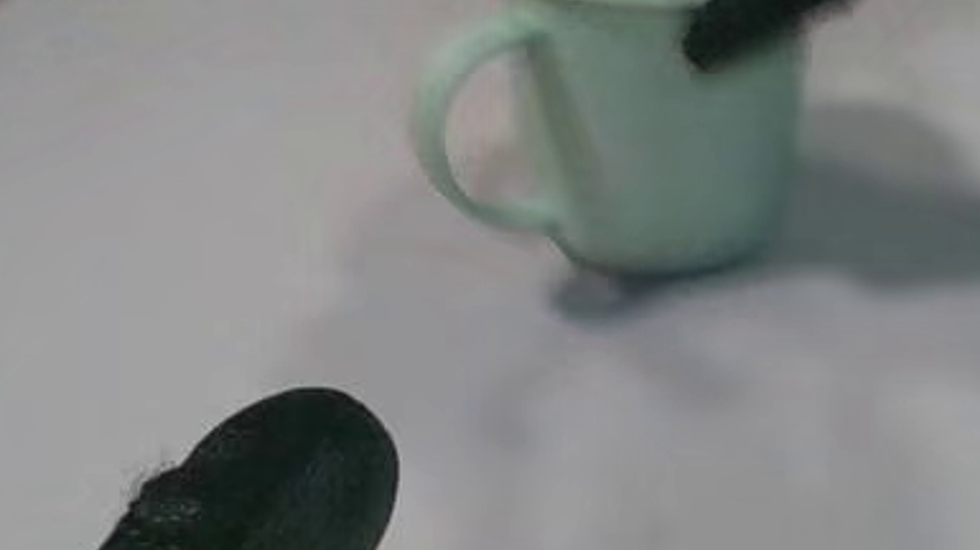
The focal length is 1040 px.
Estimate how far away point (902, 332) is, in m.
0.266
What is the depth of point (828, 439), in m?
0.247
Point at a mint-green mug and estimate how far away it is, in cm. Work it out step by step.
Pixel: (663, 161)
Endpoints: (442, 49), (801, 91)
Size in the image = √((801 − 442)² + (91 − 49)²) = 361 px
Real size ≈ 8.7 cm
Depth = focal length × real size / size in the image = 1040 × 8.7 / 361 = 25.1 cm
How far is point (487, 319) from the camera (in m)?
0.297
